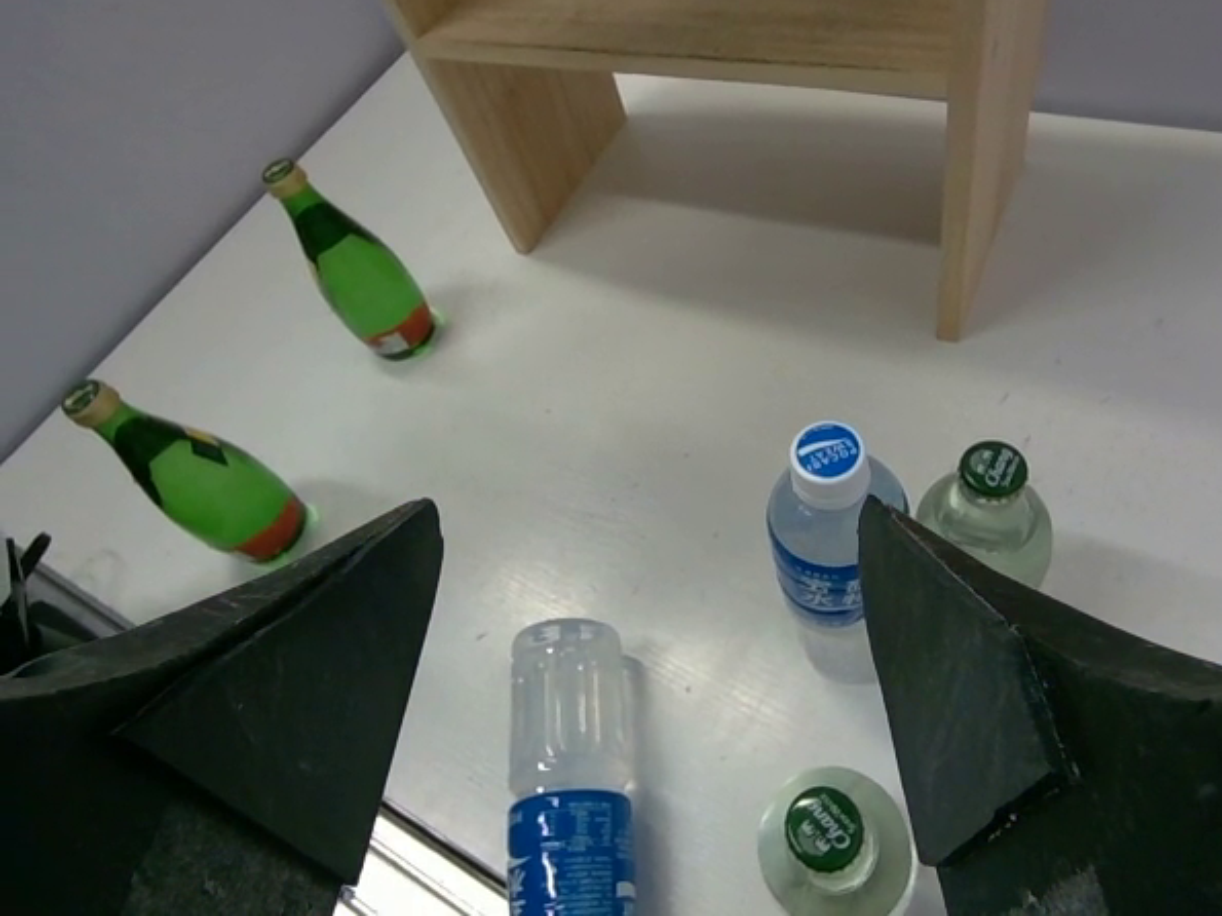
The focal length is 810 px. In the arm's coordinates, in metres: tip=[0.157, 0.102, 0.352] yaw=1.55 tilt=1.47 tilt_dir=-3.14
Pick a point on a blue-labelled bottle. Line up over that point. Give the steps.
Blue-labelled bottle: at (571, 732)
Going straight down, the gripper lands at: (829, 811)
Offset right in the image ≈ -0.131 m
Offset up in the image ≈ 0.036 m
Image right, in the arm's axes = (cos(yaw), sin(yaw)) = (cos(1.55), sin(1.55)) = (0.021, 1.000)
Image up, in the arm's axes = (-sin(yaw), cos(yaw)) = (-1.000, 0.021)
Move = offset right · image right + offset up · image up = -0.131 · (0.021, 1.000) + 0.036 · (-1.000, 0.021) = (-0.039, -0.130) m
Goal = tip + move = (0.157, 0.102) + (-0.039, -0.130) = (0.118, -0.028) m
Distance to move = √((-0.039)² + (-0.130)²) = 0.136 m
Lined up before the move (within 0.02 m)? 0.136 ≥ 0.02, so no
